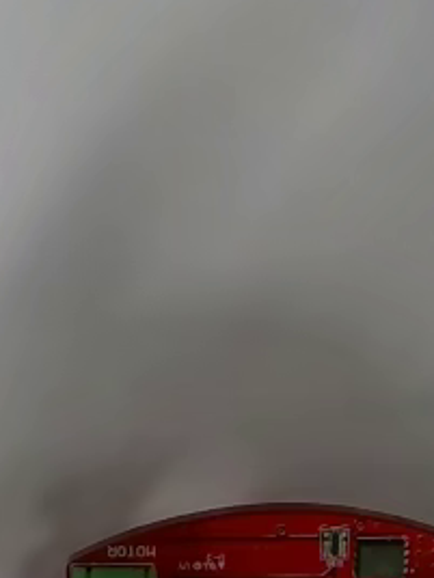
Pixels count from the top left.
**Question:** What is the depth value of the point at [428, 497]? Answer in centimetres. Return JSON.
**Answer:** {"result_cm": 13.8}

**Question:** What's the distance from my viewpoint to the point at [275, 164]? Answer in centimetres. Return JSON.
**Answer:** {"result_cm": 11.4}

**Question:** Now find how far the point at [22, 356] is from the point at [275, 164]. Answer in centimetres. Return JSON.
**Answer:** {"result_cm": 4.4}

**Question:** Give the 3D distance separating the point at [171, 559] and the point at [361, 39]. Answer in centimetres. Return JSON.
**Answer:** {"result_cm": 7.2}

**Question:** Would you say the point at [361, 39] sits under 30 cm away from the camera? Return JSON.
**Answer:** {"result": true}

**Question:** In this picture, how far from the camera is the point at [232, 5]? Answer in centimetres. Return JSON.
**Answer:** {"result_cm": 10.5}

**Question:** How far is the point at [22, 356] from me, looking through this camera? Answer in centimetres. Return JSON.
**Answer:** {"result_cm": 11.7}

**Question:** depth of the point at [171, 559]
Answer in centimetres. Return JSON.
**Answer:** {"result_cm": 11.5}

